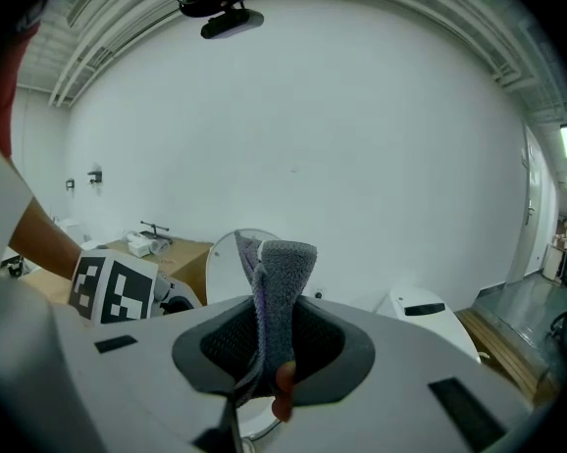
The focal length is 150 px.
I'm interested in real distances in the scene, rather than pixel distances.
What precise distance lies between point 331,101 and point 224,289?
3.081ft

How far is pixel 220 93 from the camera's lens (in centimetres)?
57.9

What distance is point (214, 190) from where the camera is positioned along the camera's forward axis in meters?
0.683

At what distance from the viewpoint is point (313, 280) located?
72.9cm

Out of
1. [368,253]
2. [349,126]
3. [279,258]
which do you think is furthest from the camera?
[368,253]

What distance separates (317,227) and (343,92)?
2.216 ft

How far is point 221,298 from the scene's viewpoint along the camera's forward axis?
51.4cm

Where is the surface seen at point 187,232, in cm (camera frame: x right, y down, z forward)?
(-53.9, 3.7, 74.4)

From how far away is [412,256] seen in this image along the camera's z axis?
653mm

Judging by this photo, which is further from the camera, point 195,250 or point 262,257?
point 195,250

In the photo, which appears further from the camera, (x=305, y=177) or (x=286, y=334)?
(x=305, y=177)

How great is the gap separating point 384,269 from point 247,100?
1101 mm

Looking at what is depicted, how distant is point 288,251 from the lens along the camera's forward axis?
92 mm

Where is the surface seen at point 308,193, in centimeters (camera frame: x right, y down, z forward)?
(11.3, -14.7, 64.9)

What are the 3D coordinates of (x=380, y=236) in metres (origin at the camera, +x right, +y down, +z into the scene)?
(0.473, 0.051, 0.654)

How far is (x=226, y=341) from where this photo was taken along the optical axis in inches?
2.50

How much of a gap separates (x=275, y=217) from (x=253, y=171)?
0.238m

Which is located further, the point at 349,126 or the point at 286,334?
the point at 349,126

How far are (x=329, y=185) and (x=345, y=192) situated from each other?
0.271 ft

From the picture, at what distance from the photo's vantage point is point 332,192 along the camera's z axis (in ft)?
2.093

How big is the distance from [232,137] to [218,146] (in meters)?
0.087

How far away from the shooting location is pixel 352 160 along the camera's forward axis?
0.600m

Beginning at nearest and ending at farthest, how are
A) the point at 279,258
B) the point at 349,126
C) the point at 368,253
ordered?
the point at 279,258
the point at 349,126
the point at 368,253
